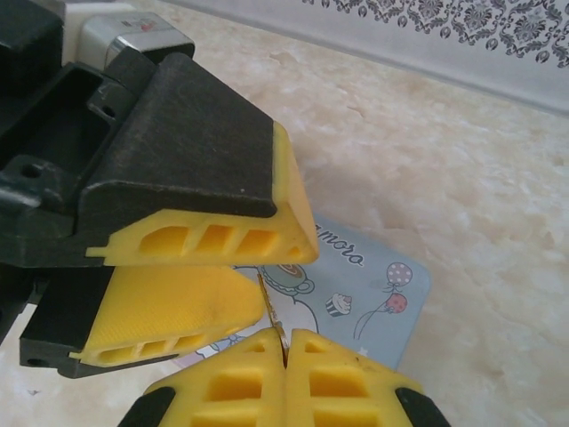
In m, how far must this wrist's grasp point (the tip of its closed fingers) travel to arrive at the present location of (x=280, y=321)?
0.113

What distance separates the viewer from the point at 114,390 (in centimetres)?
25.1

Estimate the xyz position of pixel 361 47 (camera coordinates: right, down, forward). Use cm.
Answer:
(11.8, -26.0, 53.3)

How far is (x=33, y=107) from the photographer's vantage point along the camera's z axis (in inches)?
2.67

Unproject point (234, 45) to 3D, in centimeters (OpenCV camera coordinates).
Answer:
(-7.7, -26.1, 52.9)

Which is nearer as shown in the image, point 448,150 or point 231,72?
point 448,150

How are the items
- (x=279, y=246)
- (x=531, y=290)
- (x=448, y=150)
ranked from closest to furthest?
1. (x=279, y=246)
2. (x=531, y=290)
3. (x=448, y=150)

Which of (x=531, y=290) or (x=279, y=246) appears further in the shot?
(x=531, y=290)

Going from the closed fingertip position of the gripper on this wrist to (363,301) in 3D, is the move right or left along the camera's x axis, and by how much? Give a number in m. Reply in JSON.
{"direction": "right", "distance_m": 0.046}

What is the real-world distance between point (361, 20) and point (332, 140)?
0.234 metres

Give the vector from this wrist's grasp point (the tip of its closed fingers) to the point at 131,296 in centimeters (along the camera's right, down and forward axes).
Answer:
(-5.2, -0.9, 2.3)

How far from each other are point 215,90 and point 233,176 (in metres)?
0.032

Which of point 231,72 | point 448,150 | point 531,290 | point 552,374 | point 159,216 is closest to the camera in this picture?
point 159,216

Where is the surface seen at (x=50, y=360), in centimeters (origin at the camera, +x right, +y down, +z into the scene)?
(-7.0, 4.3, 10.4)

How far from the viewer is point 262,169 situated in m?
0.082

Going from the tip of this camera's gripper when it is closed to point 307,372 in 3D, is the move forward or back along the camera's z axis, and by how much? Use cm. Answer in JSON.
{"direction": "back", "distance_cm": 2.4}

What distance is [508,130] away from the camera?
409 millimetres

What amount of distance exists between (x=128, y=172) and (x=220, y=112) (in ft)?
0.112

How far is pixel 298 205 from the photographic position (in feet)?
0.291

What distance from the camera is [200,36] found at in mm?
547

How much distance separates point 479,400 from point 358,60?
17.22 inches

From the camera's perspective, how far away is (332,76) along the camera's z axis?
478mm

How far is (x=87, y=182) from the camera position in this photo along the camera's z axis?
60 mm

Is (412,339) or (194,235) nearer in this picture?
(194,235)

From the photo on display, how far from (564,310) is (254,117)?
317mm

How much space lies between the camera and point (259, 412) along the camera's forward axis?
57 mm

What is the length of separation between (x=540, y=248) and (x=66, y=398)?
40.8 centimetres
